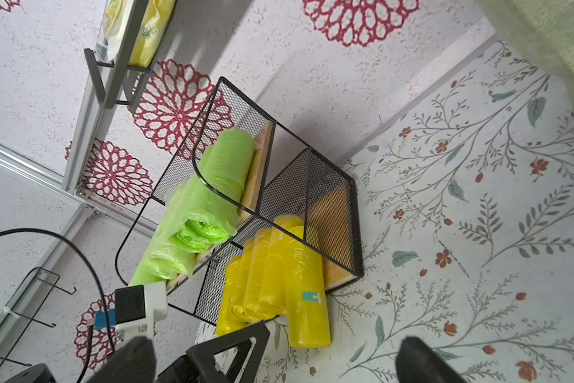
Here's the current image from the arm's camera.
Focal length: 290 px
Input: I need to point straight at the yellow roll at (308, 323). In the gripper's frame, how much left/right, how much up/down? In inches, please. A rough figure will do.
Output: Move 2 inches right and 8 inches down.
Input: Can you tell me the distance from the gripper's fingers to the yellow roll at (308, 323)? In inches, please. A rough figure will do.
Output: 11 inches, roughly.
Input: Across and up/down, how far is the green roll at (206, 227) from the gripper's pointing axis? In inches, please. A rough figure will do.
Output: It's 3 inches left and 4 inches down.
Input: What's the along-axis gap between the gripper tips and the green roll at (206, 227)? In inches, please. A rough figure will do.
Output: The green roll at (206, 227): 8 inches.
